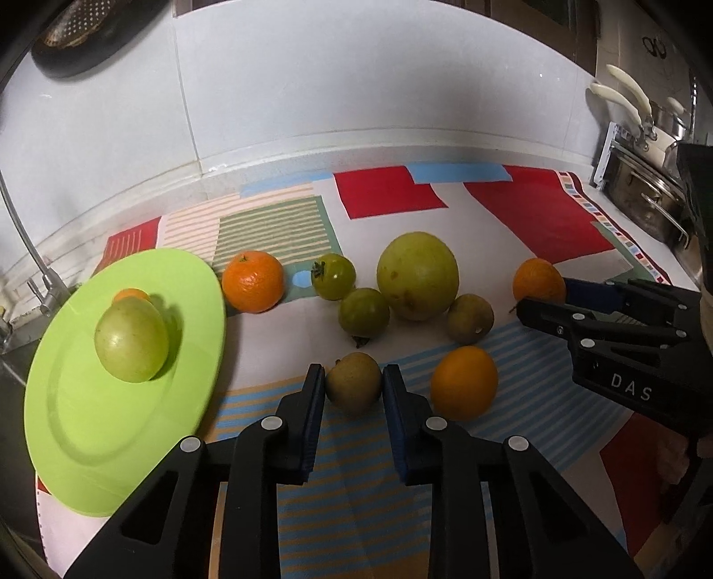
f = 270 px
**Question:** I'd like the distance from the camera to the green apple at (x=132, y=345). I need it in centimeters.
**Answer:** Somewhere near 10.9 cm.

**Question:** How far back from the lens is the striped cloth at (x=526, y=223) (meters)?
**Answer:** 0.244 m from the camera.

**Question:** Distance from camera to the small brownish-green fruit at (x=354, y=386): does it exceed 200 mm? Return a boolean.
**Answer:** false

